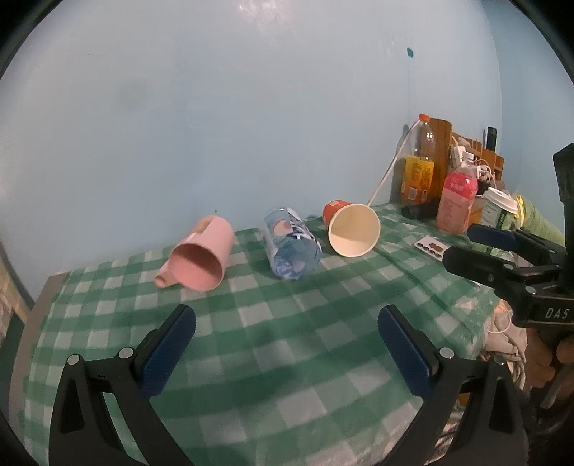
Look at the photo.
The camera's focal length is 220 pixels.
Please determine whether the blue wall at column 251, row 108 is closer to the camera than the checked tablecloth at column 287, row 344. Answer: no
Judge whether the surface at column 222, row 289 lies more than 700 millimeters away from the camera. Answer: no
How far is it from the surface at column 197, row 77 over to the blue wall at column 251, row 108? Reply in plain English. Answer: The straight-line distance between the surface at column 197, row 77 and the blue wall at column 251, row 108 is 112 millimeters.
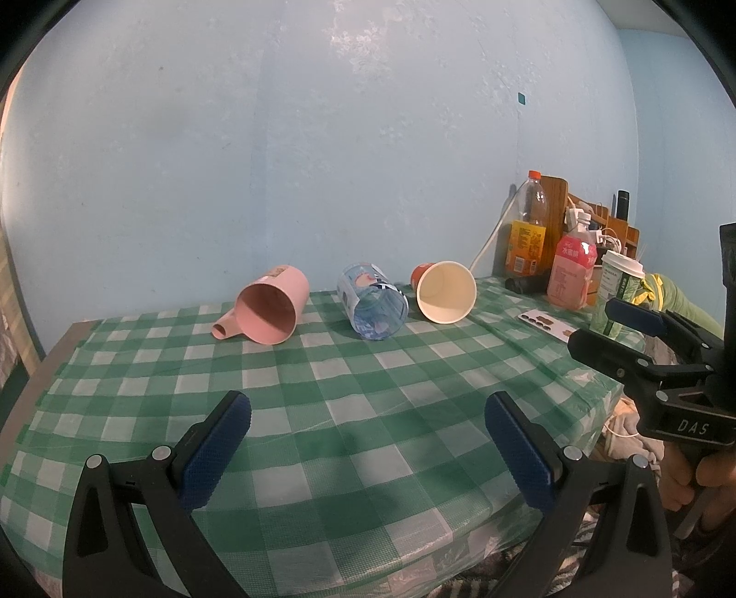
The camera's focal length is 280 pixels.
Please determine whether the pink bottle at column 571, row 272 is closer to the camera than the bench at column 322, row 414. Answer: no
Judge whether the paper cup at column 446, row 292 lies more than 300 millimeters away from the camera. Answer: yes
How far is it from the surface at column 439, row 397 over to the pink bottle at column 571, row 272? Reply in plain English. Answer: The straight-line distance between the surface at column 439, row 397 and the pink bottle at column 571, row 272 is 406 millimeters.
